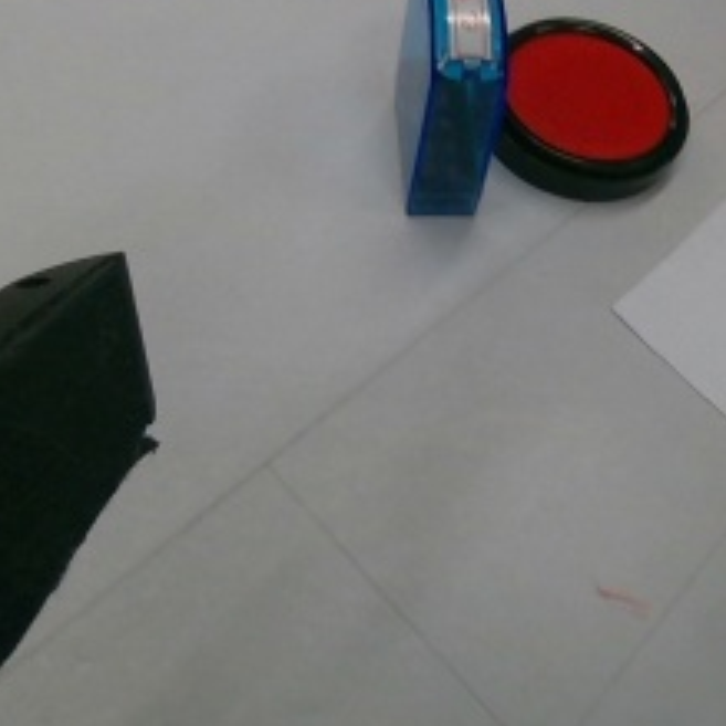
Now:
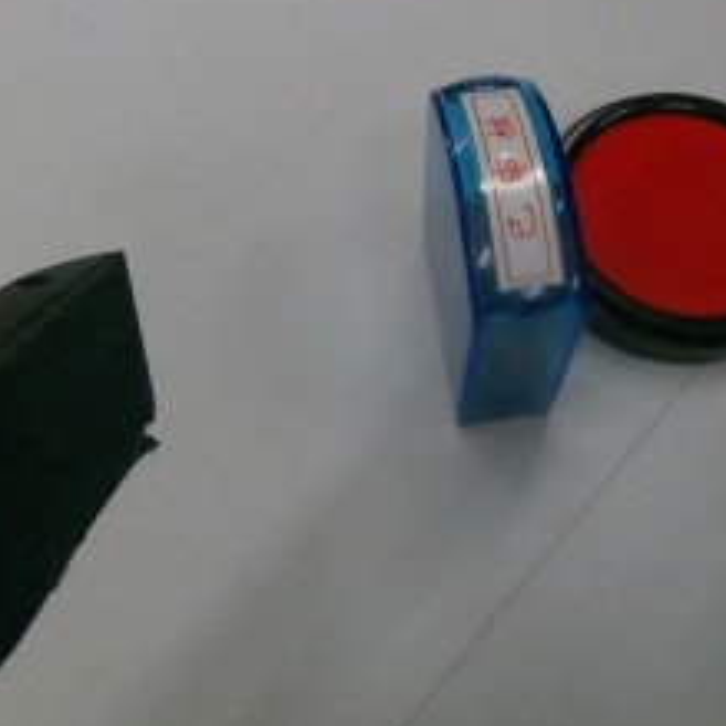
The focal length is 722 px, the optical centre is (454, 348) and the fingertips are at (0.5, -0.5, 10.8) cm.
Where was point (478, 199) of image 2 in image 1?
[444, 24]
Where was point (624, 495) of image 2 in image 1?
[523, 275]
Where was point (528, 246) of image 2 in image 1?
[472, 37]
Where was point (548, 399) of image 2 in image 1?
[474, 200]
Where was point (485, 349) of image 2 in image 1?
[432, 125]
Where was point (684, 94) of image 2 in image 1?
[591, 19]
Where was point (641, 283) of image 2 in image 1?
[549, 131]
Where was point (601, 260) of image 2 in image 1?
[522, 114]
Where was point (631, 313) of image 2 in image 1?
[539, 148]
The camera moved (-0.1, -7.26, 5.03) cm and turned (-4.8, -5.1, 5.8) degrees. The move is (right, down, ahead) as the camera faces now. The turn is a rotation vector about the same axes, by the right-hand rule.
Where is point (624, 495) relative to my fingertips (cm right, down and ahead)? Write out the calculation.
In image 1: (523, 275)
Lens distortion: small
Corrected for the turn = (523, 275) rotated by (4.8, 5.1, -5.8) degrees = (579, 202)
Shift in y = 202 − 495 = -293 px
Pixels from centre = 202 − 348 = -146 px
Depth = (focal length × move down − pixels from centre × move ahead) ÷ shift = (722 × (-7.26) − (-146) × 5.03) ÷ (-293) = (-5241.72 − (-734.38)) ÷ (-293) = -4507.34 ÷ (-293) = 15.4 cm
Right of the camera = (x − centre x) × depth ÷ focal length = (624 − 454) × 15.4 ÷ 722 = 3.6 cm
Down from the camera = (y − centre y) × depth ÷ focal length = (495 − 348) × 15.4 ÷ 722 = 3.1 cm
From the fingertips = (right, down, depth) − fingertips = (3.6, 3.1, 15.4) − (0.5, -0.5, 10.8) = (3.1, 3.6, 4.6) cm
Between the fingers? no
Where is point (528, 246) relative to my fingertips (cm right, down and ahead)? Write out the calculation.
In image 1: (472, 37)
Lens distortion: small
Corrected for the turn = (472, 37) rotated by (4.8, 5.1, -5.8) degrees = (502, -43)
Shift in y = -43 − 246 = -289 px
Pixels from centre = -43 − 348 = -391 px
Depth = (focal length × move down − pixels from centre × move ahead) ÷ shift = (722 × (-7.26) − (-391) × 5.03) ÷ (-289) = (-5241.72 − (-1966.73)) ÷ (-289) = -3274.99 ÷ (-289) = 11.3 cm
Right of the camera = (x − centre x) × depth ÷ focal length = (528 − 454) × 11.3 ÷ 722 = 1.2 cm
Down from the camera = (y − centre y) × depth ÷ focal length = (246 − 348) × 11.3 ÷ 722 = -1.6 cm
From the fingertips = (right, down, depth) − fingertips = (1.2, -1.6, 11.3) − (0.5, -0.5, 10.8) = (0.7, -1.1, 0.5) cm
Between the fingers? maybe
